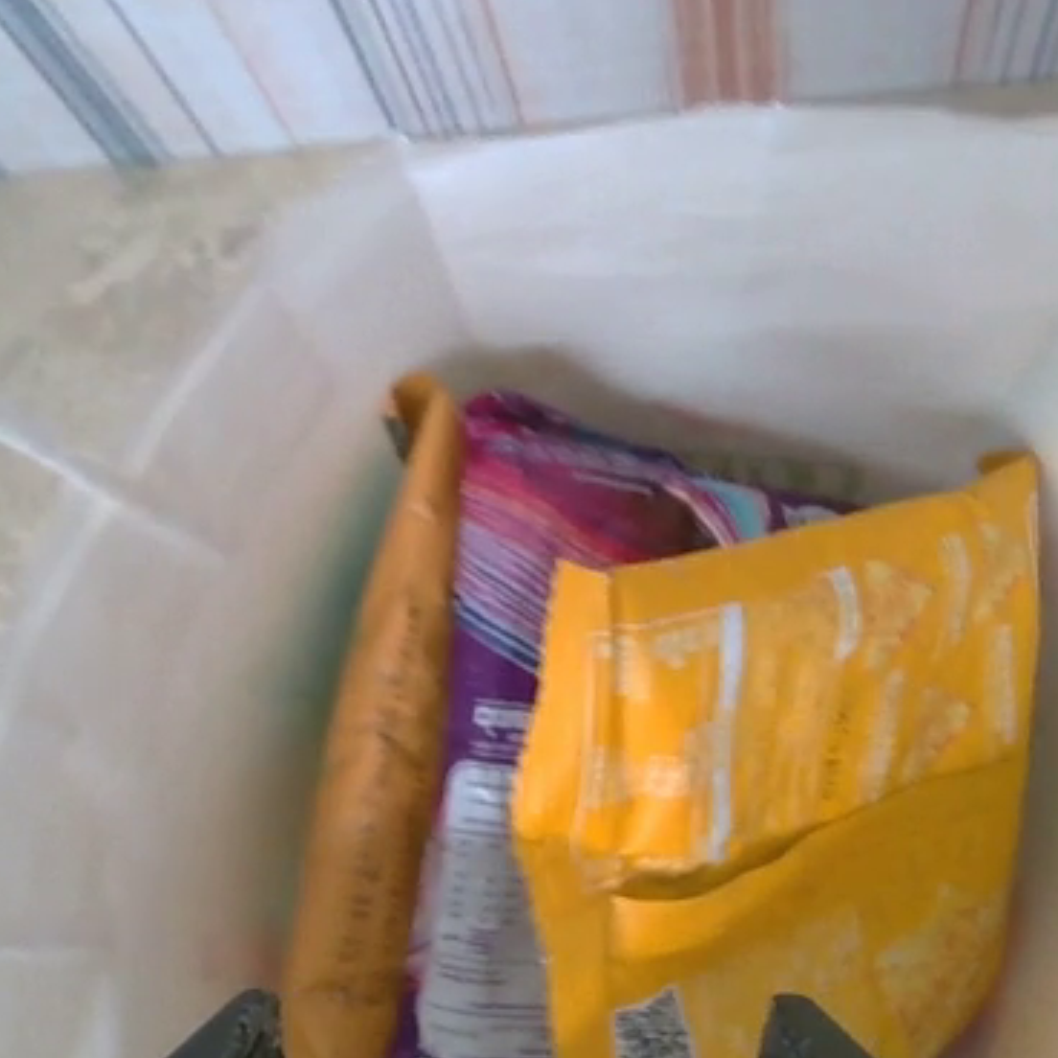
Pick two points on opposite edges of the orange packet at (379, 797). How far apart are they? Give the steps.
Real size ≈ 2.3 cm
Edges: (321, 787), (432, 807)
Size in the image = √((432 − 321)² + (807 − 787)²) = 113 px
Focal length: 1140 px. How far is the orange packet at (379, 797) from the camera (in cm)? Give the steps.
Depth = focal length × real size ÷ size in the image = 1140 × 2.3 ÷ 113 = 23.2 cm
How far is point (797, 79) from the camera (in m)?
0.439
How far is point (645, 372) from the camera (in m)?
0.242
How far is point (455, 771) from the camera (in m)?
0.226
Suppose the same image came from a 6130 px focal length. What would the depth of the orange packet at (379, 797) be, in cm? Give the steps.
Depth = focal length × real size ÷ size in the image = 6130 × 2.3 ÷ 113 = 124.8 cm
